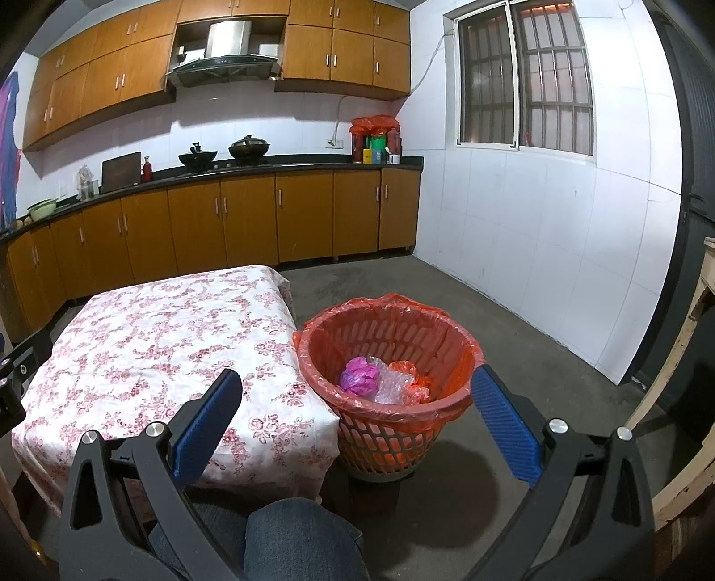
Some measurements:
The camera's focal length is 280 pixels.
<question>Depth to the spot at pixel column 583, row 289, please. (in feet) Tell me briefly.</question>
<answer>Looks like 3.4 ft.</answer>
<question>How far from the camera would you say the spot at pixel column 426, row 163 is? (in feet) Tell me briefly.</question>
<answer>The spot at pixel column 426, row 163 sits about 6.6 ft away.</answer>
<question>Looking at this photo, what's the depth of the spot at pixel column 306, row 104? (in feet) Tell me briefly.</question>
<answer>Roughly 6.5 ft.</answer>
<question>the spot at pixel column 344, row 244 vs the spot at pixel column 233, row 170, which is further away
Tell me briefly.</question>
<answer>The spot at pixel column 344, row 244 is deeper.</answer>
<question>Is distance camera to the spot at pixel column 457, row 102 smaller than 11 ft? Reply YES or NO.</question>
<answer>YES</answer>
